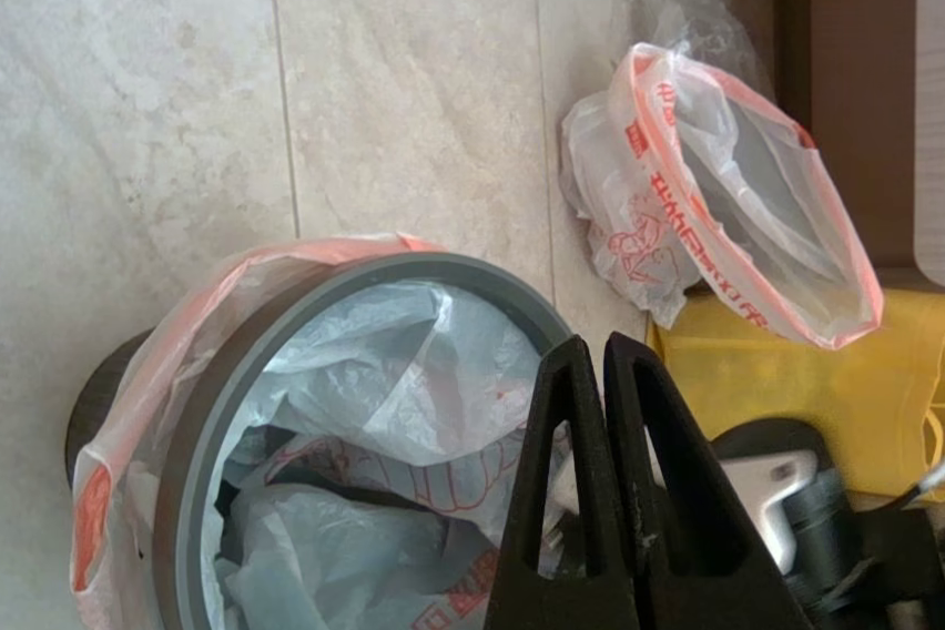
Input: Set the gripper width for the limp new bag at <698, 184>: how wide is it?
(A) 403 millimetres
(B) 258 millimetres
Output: (B) 258 millimetres
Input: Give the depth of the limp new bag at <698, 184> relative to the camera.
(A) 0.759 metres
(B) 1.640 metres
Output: (A) 0.759 metres
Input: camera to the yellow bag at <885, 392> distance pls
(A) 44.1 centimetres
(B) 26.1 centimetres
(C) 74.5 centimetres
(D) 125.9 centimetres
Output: (C) 74.5 centimetres
